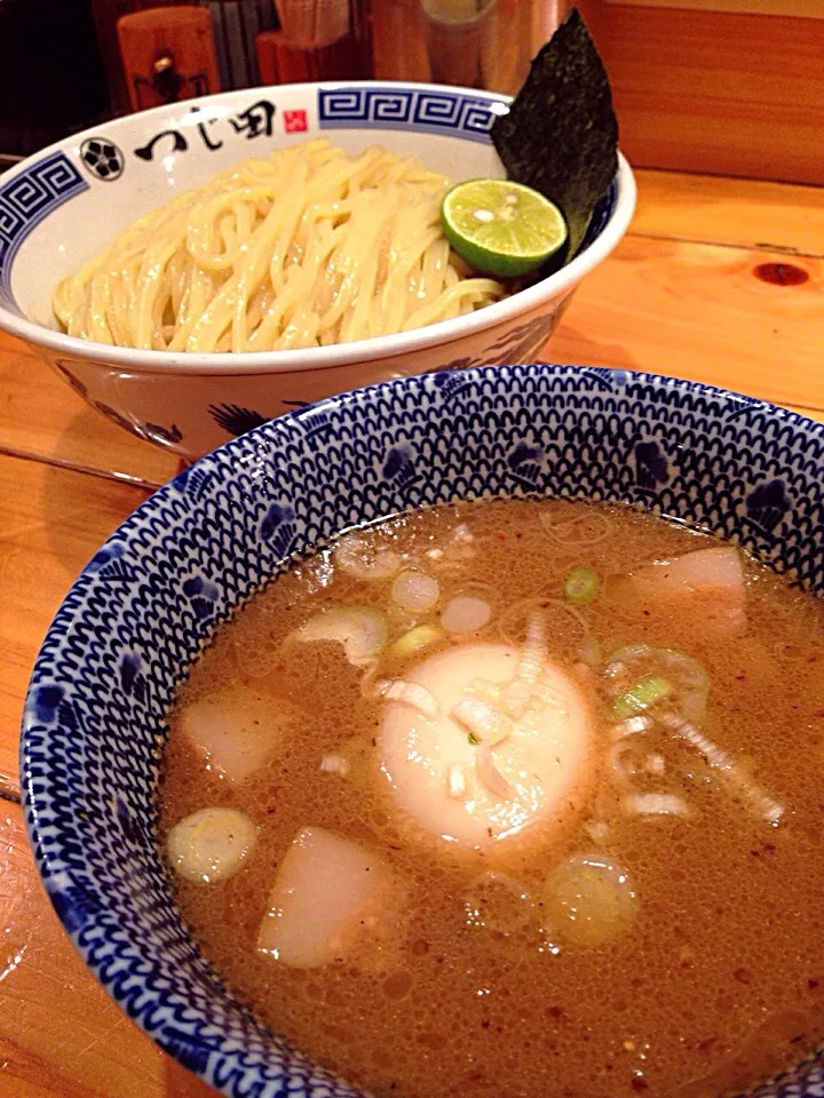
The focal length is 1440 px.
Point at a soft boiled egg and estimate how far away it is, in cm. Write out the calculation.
Pixel: (485, 746)
Edges: (378, 741), (588, 750)
Size in pixels = sqrt((588 - 378)**2 + (750 - 741)**2) = 210 px
Real size ~ 4.9 cm
Depth = focal length * real size / size in pixels = 1440 * 4.9 / 210 = 33.6 cm
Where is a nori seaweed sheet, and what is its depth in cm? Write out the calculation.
Pixel: (562, 127)
Edges: (567, 257), (573, 8)
Size in pixels = sqrt((573 - 567)**2 + (257 - 8)**2) = 249 px
Real size ~ 8.0 cm
Depth = focal length * real size / size in pixels = 1440 * 8.0 / 249 = 46.3 cm
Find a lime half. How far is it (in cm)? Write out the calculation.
Pixel: (501, 225)
Edges: (441, 209), (563, 243)
Size in pixels = sqrt((563 - 441)**2 + (243 - 209)**2) = 127 px
Real size ~ 4.1 cm
Depth = focal length * real size / size in pixels = 1440 * 4.1 / 127 = 46.5 cm
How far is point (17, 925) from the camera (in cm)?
34.1
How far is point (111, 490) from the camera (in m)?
0.44
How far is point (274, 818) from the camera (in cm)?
32.9
